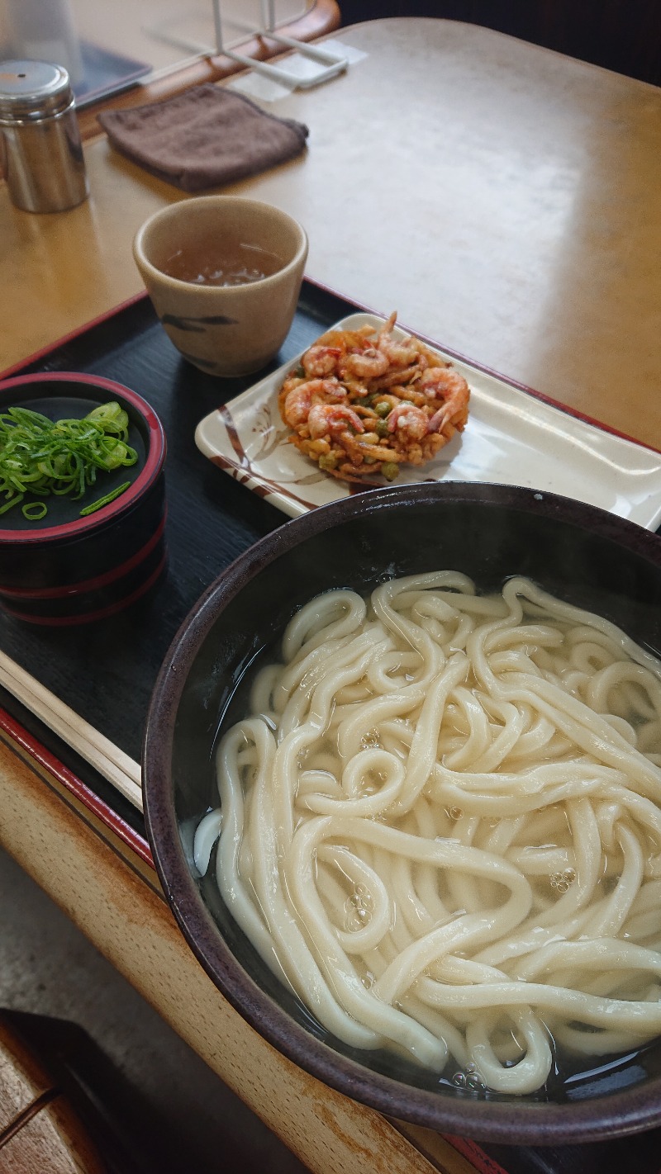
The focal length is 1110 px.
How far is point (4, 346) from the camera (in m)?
0.630
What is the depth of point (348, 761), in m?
0.421
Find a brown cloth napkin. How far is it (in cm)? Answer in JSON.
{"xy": [204, 136], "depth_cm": 75.5}
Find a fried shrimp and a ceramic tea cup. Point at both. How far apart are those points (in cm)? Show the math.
Fried shrimp: at (373, 403), depth ≈ 55.9 cm
Ceramic tea cup: at (222, 278), depth ≈ 58.3 cm
Gap in the image plane ≈ 10.4 cm
Depth gap = 58.3 − 55.9 = 2.4 cm
Total distance = √(gap in the image plane² + depth gap²) = √(10.4² + 2.4²) = 10.7 cm
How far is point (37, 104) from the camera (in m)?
0.649
